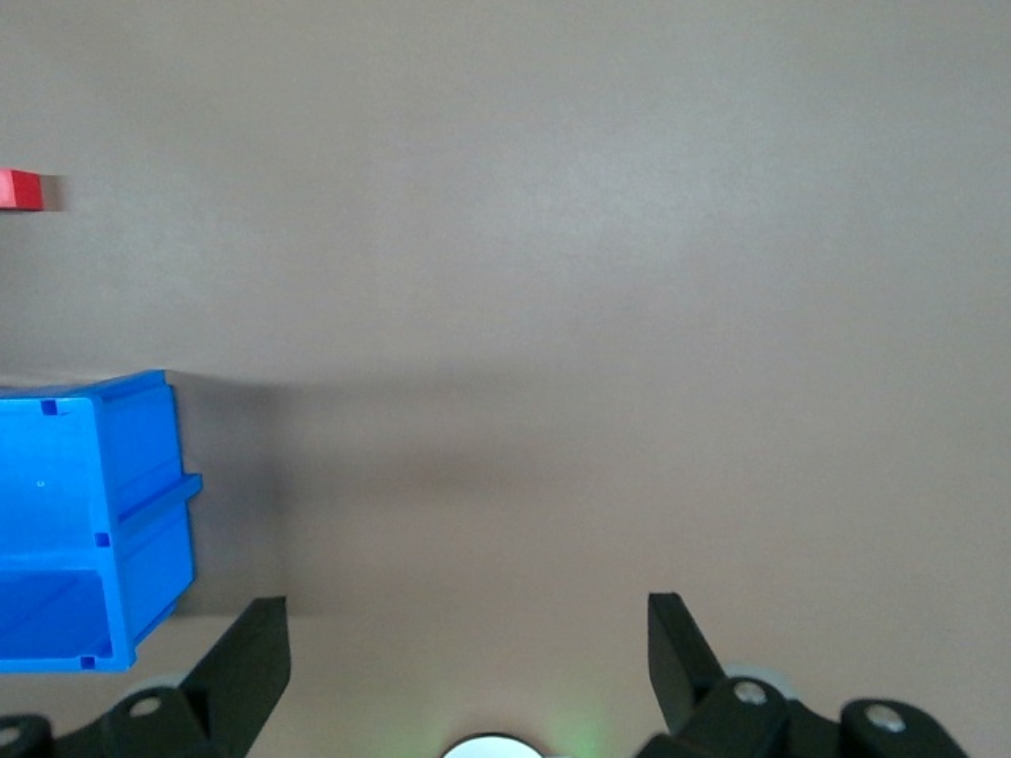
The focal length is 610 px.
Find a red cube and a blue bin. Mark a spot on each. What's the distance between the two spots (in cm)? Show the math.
Red cube: at (26, 190), depth ≈ 58.9 cm
Blue bin: at (114, 588), depth ≈ 51.7 cm
Difference across the image ≈ 38.6 cm
Depth difference = 58.9 - 51.7 = 7.2 cm
Straight-line distance = √(difference across the image² + depth difference²) = √(38.6² + 7.2²) = 39.3 cm
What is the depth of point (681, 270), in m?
0.609
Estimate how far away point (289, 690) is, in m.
0.703
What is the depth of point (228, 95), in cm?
59.0
